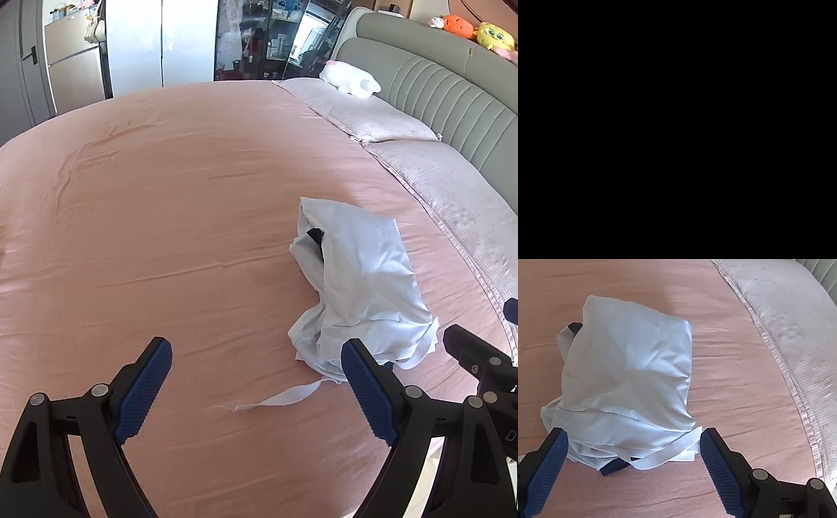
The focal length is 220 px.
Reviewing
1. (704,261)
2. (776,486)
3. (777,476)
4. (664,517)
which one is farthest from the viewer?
(704,261)

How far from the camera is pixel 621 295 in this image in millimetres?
397

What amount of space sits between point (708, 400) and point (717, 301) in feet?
0.885

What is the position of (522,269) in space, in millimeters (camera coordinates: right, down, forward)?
(-357, -284, 353)

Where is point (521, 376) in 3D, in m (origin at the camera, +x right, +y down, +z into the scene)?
(-0.235, -0.015, 0.265)

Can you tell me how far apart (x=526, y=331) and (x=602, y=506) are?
0.311m

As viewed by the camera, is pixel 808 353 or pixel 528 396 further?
pixel 808 353

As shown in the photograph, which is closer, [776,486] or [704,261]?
[776,486]

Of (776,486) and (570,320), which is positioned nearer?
(776,486)

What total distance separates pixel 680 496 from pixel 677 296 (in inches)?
15.37

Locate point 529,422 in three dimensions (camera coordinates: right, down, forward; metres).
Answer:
(-0.201, 0.052, 0.243)

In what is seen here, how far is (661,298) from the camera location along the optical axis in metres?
0.426

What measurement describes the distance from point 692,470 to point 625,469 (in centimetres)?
9.4

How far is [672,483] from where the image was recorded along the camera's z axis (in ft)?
0.904

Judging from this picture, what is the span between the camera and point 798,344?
1.443 feet

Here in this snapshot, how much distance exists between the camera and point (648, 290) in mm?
426

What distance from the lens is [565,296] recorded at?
1.166ft

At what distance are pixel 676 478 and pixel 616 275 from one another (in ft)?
1.404

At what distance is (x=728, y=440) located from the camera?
0.326m

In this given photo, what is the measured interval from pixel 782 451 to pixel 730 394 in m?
0.144

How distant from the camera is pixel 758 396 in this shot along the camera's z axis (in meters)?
0.384

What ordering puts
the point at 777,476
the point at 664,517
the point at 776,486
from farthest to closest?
the point at 777,476 → the point at 664,517 → the point at 776,486

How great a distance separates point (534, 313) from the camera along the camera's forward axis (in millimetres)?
317
